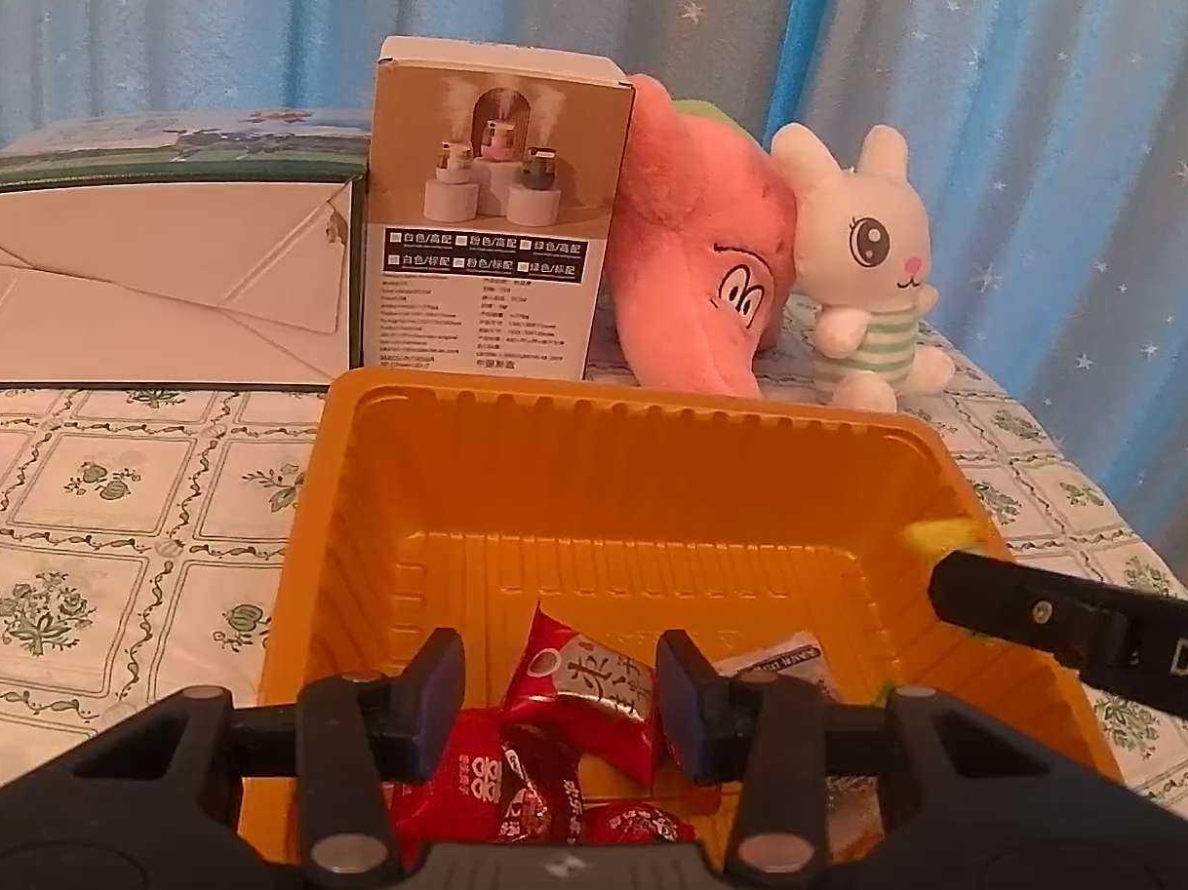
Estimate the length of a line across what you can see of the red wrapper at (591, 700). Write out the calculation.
Real size ≈ 3.5 cm
Endpoints: (571, 745), (614, 650)
Apparent size = √((614 - 571)² + (745 - 650)²) = 104 px
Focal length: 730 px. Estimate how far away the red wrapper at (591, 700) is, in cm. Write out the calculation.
Distance = focal length · real size / apparent size = 730 · 3.5 / 104 = 24.6 cm
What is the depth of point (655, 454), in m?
0.308
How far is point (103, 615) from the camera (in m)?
0.249
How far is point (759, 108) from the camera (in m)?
0.549
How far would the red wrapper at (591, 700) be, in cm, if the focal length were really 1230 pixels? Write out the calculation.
Distance = focal length · real size / apparent size = 1230 · 3.5 / 104 = 41.4 cm
